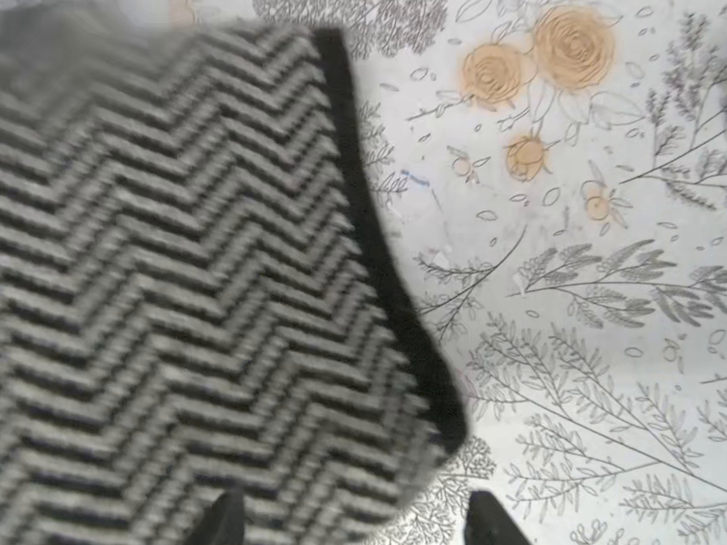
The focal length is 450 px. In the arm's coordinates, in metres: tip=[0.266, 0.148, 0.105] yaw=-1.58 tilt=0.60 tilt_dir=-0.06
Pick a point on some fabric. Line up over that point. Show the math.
Fabric: pixel (141, 326)
Going straight down, the gripper lands at: (349, 423)
Error right in the picture ≈ -0.087 m
Error up in the picture ≈ 0.037 m
Picture right, in the arm's axes = (cos(yaw), sin(yaw)) = (cos(-1.58), sin(-1.58)) = (-0.009, -1.000)
Picture up, in the arm's axes = (-sin(yaw), cos(yaw)) = (1.000, -0.009)
Move = error right × picture right + error up × picture up = -0.087 × (-0.009, -1.000) + 0.037 × (1.000, -0.009) = (0.038, 0.087) m
Goal = tip + move = (0.266, 0.148) + (0.038, 0.087) = (0.304, 0.235) m
Length of the move = √(0.038² + 0.087²) = 0.095 m
Lined up already (within 0.02 m)? 0.095 ≥ 0.02, so no
